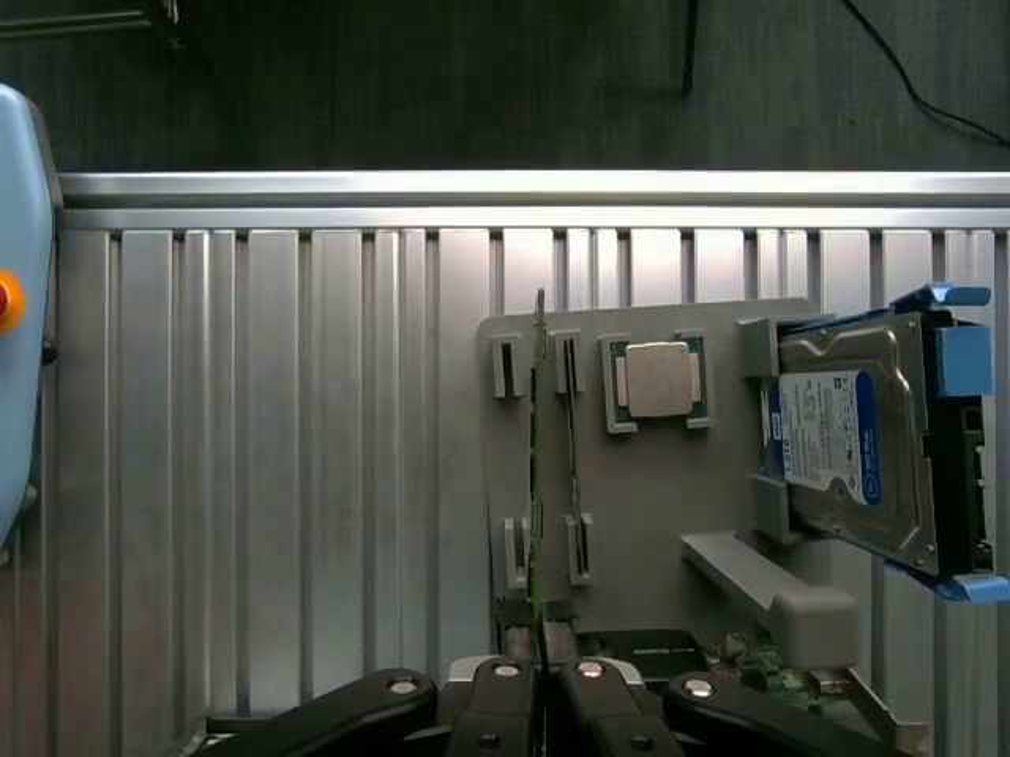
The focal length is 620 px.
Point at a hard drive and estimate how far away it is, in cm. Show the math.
Position in the image: (875, 432)
Opposite edges: (876, 313), (878, 552)
Size in the image = sqrt((878 - 876)^2 + (552 - 313)^2) = 239 px
Real size: about 10.3 cm
Distance = focal length * real size / size in the image = 620 * 10.3 / 239 = 26.7 cm
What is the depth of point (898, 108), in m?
1.267
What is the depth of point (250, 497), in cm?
38.4
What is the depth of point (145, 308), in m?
0.386
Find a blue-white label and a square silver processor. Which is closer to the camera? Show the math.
Blue-white label: at (822, 413), depth: about 30.4 cm
Square silver processor: at (660, 387), depth: about 36.6 cm
Compare the depths: 30.4 < 36.6
Closer: blue-white label
